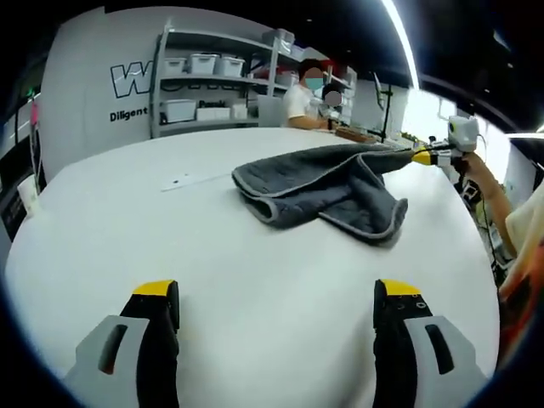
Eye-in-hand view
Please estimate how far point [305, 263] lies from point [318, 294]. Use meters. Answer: roughly 0.037 meters
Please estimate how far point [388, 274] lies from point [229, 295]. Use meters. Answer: roughly 0.164 meters
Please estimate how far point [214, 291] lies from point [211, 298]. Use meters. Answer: roughly 0.008 meters
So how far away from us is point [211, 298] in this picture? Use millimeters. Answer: roughly 124 millimeters
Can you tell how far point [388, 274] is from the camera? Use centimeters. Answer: roughly 15.8 centimeters
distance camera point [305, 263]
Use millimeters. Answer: roughly 169 millimeters
